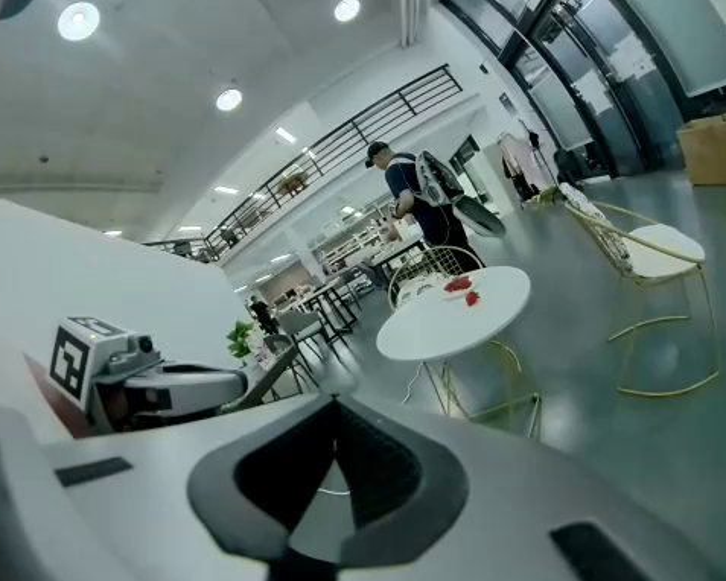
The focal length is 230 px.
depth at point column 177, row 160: 3.87 meters
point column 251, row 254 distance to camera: 5.52 meters
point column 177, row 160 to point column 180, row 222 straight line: 1.90 meters
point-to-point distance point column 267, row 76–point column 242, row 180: 2.61 meters
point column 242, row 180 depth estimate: 5.11 meters
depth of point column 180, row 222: 5.14 meters
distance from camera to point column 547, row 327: 1.28 meters
